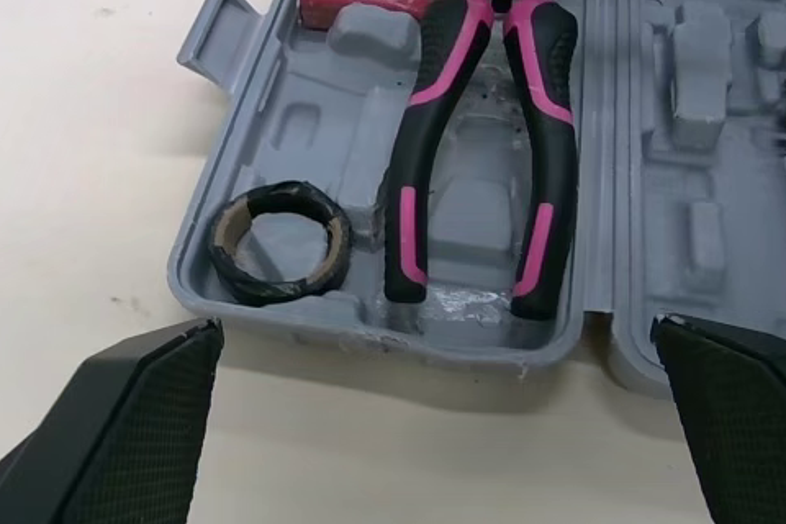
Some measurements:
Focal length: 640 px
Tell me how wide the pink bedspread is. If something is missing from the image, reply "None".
None
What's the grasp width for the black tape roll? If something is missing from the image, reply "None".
Approximately 4.4cm.
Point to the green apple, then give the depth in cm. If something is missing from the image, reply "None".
None
